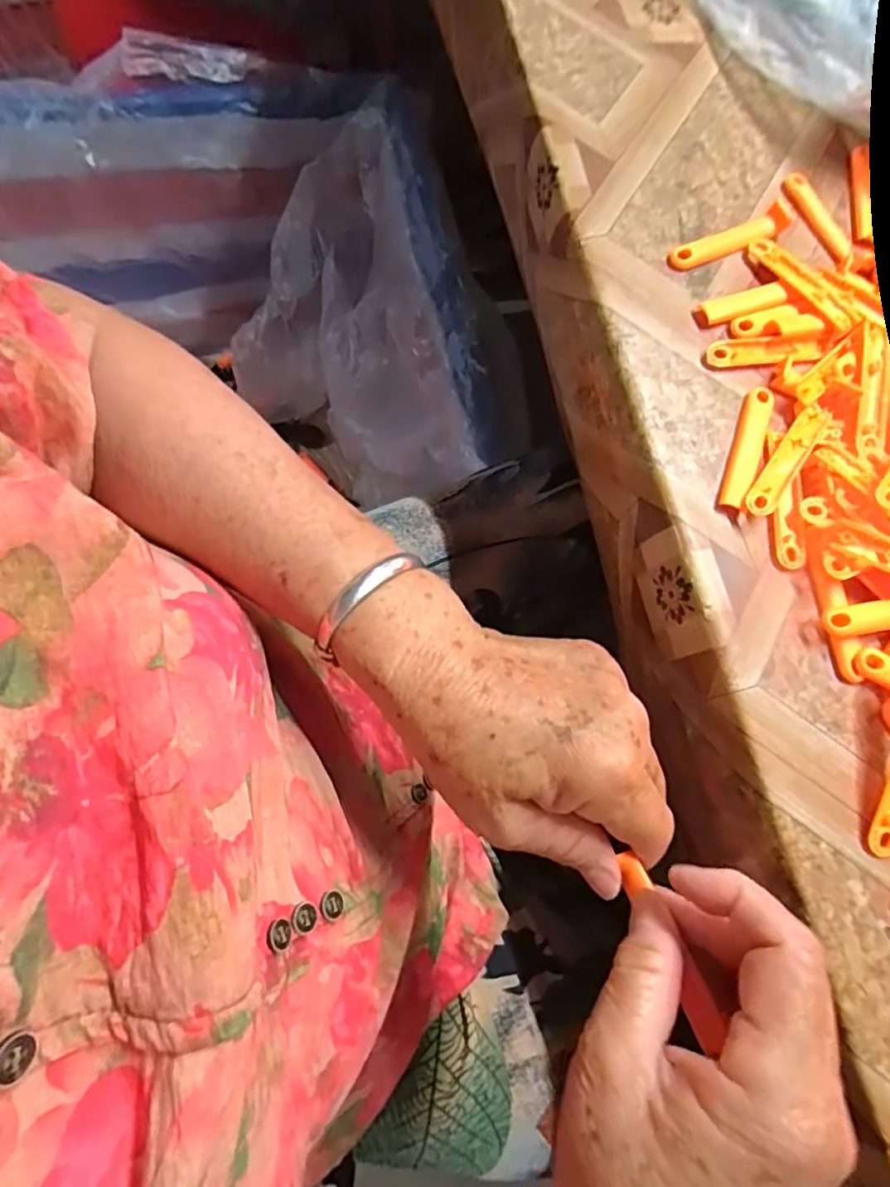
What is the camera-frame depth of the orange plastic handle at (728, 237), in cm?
34.5
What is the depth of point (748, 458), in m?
0.30
